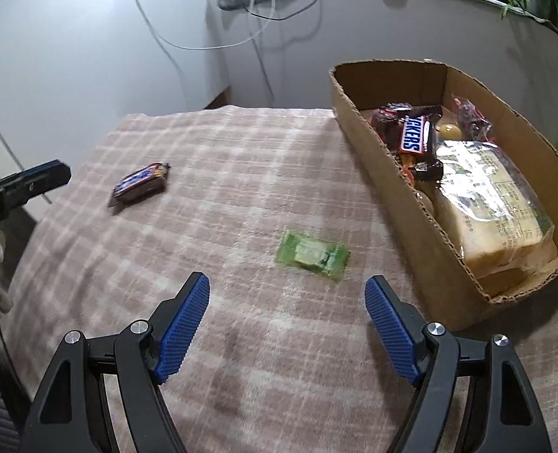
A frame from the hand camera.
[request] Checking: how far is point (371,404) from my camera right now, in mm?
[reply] Around 105mm.
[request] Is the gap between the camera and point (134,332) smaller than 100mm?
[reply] Yes.
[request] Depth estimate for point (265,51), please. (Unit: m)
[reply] Approximately 0.574m.
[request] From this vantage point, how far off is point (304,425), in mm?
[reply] Depth: 105mm.
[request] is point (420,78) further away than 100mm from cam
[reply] Yes.
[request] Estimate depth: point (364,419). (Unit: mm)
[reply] Estimated at 100mm.
